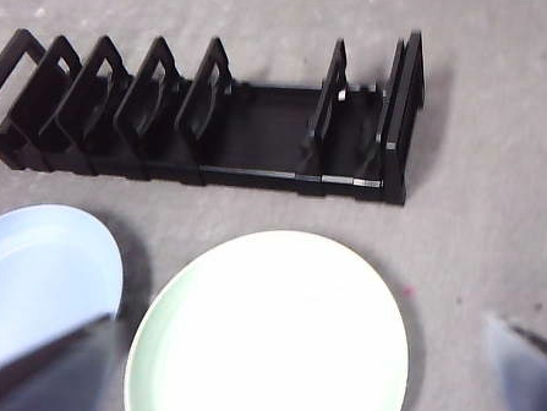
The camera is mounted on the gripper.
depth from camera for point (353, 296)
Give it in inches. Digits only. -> 16.2
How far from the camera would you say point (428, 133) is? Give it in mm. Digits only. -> 474
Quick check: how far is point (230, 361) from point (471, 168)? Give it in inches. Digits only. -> 9.7
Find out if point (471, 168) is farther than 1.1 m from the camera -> Nope.
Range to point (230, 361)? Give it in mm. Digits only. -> 411
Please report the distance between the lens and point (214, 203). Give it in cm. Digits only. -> 49.5
